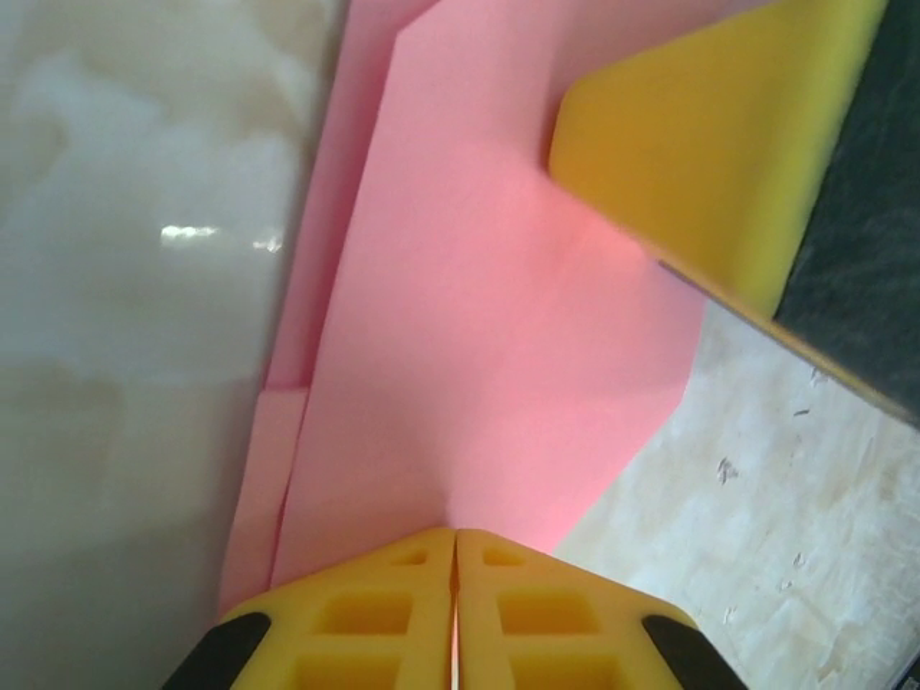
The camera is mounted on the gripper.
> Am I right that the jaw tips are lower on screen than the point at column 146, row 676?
Nope.
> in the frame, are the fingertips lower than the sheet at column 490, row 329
Yep.
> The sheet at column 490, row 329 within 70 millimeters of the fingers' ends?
Yep.
